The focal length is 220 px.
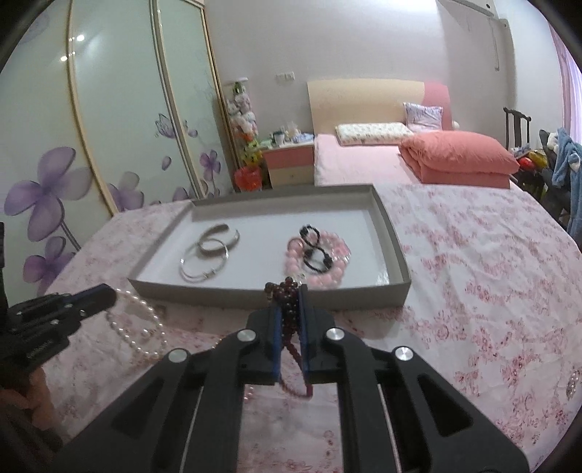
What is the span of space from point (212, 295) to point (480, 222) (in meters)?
0.40

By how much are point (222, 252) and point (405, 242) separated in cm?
24.7

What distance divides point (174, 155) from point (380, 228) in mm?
1529

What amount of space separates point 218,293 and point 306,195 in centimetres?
21.8

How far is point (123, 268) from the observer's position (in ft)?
1.02

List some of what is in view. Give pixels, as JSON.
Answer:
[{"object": "small brooch", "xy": [571, 383]}, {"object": "dark red bead bracelet", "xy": [287, 302]}, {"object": "black bead bracelet", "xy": [314, 250]}]

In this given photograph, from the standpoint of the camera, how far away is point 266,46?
1.58m

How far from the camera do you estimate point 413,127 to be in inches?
64.48

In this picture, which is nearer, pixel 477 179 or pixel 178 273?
pixel 178 273

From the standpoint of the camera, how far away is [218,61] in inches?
66.26

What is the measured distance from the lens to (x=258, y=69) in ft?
5.69

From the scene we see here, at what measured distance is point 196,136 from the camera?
62.41 inches

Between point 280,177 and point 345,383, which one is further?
point 280,177

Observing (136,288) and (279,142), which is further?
(279,142)

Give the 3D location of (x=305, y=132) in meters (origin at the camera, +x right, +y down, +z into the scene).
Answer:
(0.151, -1.058, 2.081)

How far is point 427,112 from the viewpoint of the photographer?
159.2 cm

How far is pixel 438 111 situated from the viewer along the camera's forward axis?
5.195 feet

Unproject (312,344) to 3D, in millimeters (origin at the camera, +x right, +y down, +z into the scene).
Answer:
(8, 40, 76)
